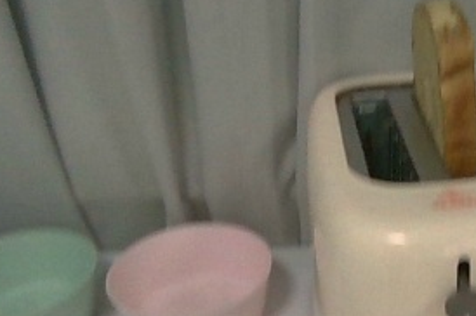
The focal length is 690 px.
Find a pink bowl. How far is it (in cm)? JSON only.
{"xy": [190, 283], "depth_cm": 54.7}
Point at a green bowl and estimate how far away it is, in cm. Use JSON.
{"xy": [13, 297], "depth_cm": 53.9}
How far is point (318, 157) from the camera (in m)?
0.383
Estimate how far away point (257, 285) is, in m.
0.480
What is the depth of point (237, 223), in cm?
56.8
